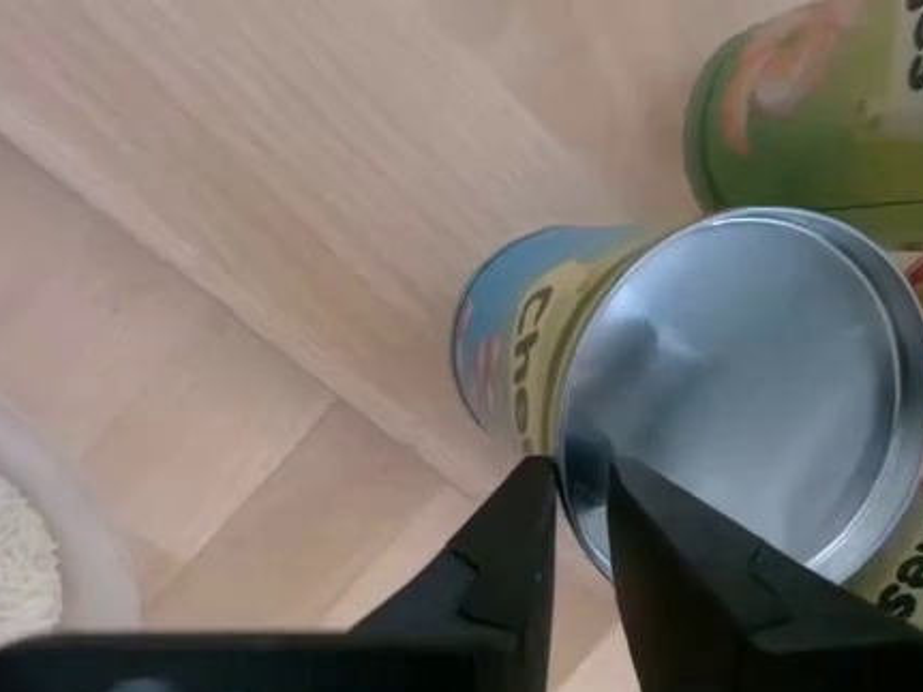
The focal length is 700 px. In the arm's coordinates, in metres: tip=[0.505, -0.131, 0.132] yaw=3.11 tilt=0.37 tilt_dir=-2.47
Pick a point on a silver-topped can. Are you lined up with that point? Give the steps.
Silver-topped can: pixel (709, 346)
Where the gripper would land: (572, 499)
Gap right in the picture ≈ 0.022 m
Gap up in the picture ≈ 0.024 m
Picture right, in the arm's axes = (cos(yaw), sin(yaw)) = (cos(3.11), sin(3.11)) = (-1.000, 0.032)
Picture up, in the arm's axes = (-sin(yaw), cos(yaw)) = (-0.032, -1.000)
Move = gap right × picture right + gap up × picture up = 0.022 × (-1.000, 0.032) + 0.024 × (-0.032, -1.000) = (-0.023, -0.023) m
Target = tip + move = (0.505, -0.131) + (-0.023, -0.023) = (0.482, -0.154) m
Length of the move = √((-0.023)² + (-0.023)²) = 0.033 m
Lined up (within 0.02 m)? 0.033 ≥ 0.02, so no
